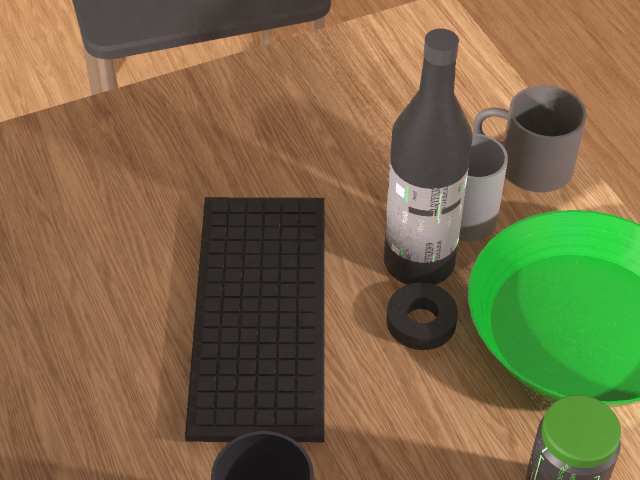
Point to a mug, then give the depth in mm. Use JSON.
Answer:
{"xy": [537, 152], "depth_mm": 1352}

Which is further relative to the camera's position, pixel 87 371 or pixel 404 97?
pixel 404 97

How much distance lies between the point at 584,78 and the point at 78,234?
1.682m

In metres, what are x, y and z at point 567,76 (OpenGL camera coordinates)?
(0.543, 0.359, -2.774)

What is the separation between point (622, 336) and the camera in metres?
1.265

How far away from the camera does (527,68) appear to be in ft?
9.153

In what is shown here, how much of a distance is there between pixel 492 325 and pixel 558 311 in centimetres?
7.1

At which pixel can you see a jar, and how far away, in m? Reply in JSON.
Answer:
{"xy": [575, 441], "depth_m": 1.038}

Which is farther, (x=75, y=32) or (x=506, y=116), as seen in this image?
(x=75, y=32)

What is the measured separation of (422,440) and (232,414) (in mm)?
181

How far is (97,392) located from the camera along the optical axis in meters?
1.224

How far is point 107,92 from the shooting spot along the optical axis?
149.8 cm

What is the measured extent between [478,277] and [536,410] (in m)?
0.147

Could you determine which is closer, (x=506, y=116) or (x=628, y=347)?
(x=628, y=347)

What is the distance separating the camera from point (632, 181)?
8.433ft

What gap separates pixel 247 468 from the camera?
3.640ft

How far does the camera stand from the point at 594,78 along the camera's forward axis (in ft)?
9.088

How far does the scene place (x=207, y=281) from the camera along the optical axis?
129.2cm

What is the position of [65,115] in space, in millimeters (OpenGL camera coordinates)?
(-296, 145, -1472)
